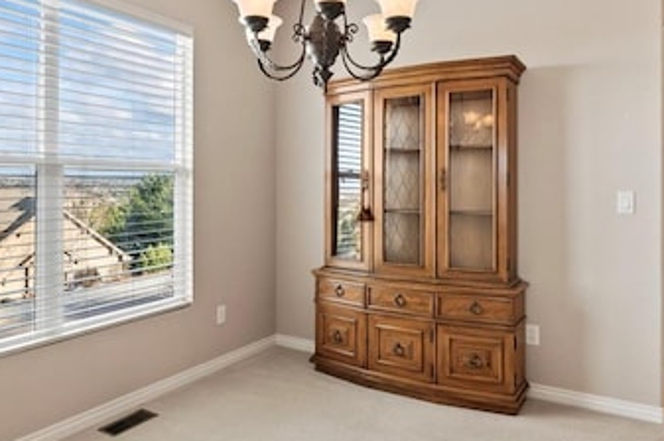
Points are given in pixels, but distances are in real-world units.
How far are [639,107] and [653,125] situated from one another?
123mm

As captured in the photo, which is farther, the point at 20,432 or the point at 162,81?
the point at 162,81

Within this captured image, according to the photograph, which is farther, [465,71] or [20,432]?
[465,71]

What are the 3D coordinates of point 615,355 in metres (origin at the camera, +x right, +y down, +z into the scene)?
(1.59, 0.75, 3.24)

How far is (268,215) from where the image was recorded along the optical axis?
4301mm

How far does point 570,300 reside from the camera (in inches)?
132

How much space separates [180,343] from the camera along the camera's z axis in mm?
3499

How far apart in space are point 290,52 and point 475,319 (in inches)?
97.5

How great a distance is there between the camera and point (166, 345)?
3396 mm

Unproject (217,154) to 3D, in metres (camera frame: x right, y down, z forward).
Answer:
(-0.81, -0.47, 3.76)

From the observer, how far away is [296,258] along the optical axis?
4.31 m

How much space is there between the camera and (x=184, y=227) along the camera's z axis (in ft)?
11.6

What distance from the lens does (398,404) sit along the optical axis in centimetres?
328

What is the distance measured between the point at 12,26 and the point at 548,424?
134 inches

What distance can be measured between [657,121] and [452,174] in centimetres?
112

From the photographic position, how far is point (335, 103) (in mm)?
3636

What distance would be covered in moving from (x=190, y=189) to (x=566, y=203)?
2.34 m

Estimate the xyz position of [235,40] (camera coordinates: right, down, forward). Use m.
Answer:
(-0.71, -1.32, 3.86)

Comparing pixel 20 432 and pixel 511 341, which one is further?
pixel 511 341

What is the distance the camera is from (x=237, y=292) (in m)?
4.00

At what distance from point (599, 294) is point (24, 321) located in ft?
10.2
